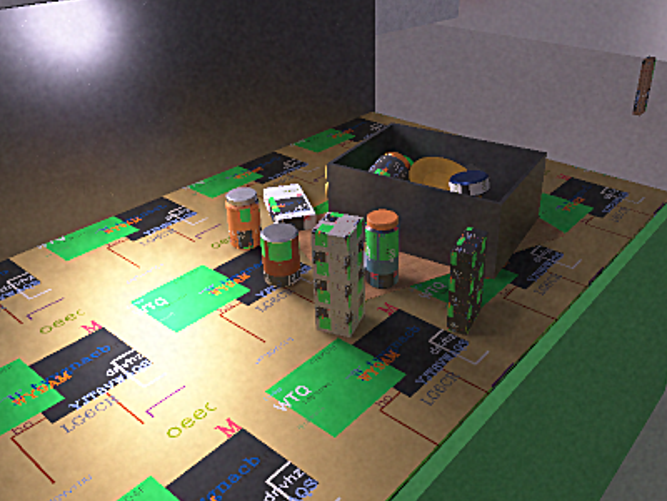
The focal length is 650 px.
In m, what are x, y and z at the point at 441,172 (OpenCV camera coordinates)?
(0.244, -0.177, 1.456)

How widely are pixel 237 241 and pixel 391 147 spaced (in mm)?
478

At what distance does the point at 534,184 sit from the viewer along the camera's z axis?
4.638 feet

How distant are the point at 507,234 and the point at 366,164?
40.4 centimetres

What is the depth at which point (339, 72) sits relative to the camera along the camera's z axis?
2.027 m

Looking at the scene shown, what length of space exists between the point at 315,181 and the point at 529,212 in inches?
23.00

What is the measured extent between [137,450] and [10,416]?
224 millimetres

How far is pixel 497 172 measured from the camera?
1.524 m

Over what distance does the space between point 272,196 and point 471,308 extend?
629mm

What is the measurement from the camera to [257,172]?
1.803 meters

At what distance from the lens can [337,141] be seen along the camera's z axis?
1991mm

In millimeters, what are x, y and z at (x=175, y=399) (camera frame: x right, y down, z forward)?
(-246, 233, 1062)

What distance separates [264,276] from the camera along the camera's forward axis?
4.397 feet

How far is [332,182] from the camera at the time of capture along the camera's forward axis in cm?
143.4

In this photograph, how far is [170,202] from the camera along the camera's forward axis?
1.660m

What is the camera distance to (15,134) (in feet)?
4.495

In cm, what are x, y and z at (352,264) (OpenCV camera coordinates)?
(3.4, 2.3, 111.6)
